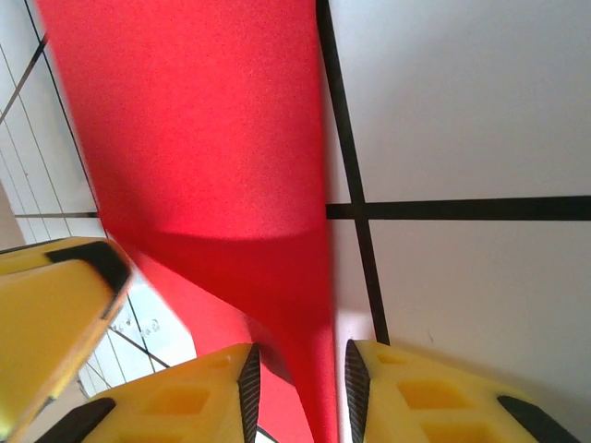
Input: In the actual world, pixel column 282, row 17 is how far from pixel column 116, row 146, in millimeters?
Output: 91 millimeters.
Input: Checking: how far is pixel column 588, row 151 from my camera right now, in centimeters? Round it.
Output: 5 centimeters.
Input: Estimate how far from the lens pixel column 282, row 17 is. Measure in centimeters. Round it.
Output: 8 centimeters.
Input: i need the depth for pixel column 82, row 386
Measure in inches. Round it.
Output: 24 inches.
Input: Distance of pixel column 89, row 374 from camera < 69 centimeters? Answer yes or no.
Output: Yes.
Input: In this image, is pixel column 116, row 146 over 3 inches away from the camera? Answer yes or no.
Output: Yes.
